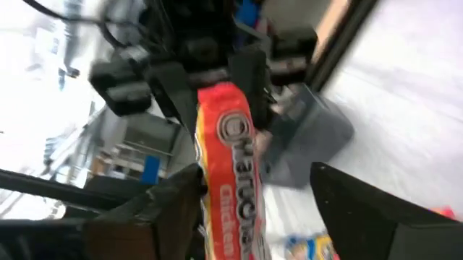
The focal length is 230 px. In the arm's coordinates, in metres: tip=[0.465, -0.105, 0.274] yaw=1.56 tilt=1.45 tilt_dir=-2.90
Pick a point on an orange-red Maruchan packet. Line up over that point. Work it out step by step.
Orange-red Maruchan packet: at (234, 209)
Spot straight below the gripper: (254, 171)
Gap right in the image ≈ -0.010 m
Gap up in the image ≈ -0.016 m
Image right, in the arm's axes = (cos(yaw), sin(yaw)) = (cos(1.56), sin(1.56)) = (0.011, 1.000)
Image up, in the arm's axes = (-sin(yaw), cos(yaw)) = (-1.000, 0.011)
Move = gap right × image right + gap up × image up = -0.010 × (0.011, 1.000) + (-0.016) × (-1.000, 0.011) = (0.016, -0.010) m
Goal = tip + move = (0.465, -0.105) + (0.016, -0.010) = (0.481, -0.115) m
Length of the move = √(0.016² + (-0.010)²) = 0.019 m
Already lined up (within 0.02 m)? 0.019 < 0.02, so yes
